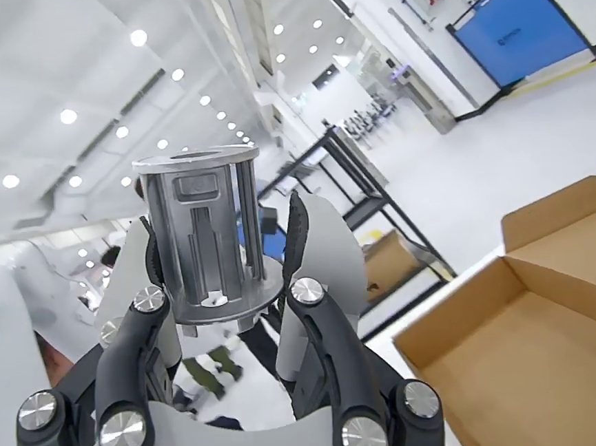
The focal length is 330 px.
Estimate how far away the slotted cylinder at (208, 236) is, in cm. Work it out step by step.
Physical size ≈ 3.5 cm
Edge pixels: (157, 245), (261, 227)
Apparent size = sqrt((261 - 157)^2 + (245 - 227)^2) = 106 px
Distance from the camera = focal length * physical size / apparent size = 330 * 3.5 / 106 = 10.9 cm
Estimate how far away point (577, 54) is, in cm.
281.2
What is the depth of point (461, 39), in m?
3.626
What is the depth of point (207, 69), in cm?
526.9
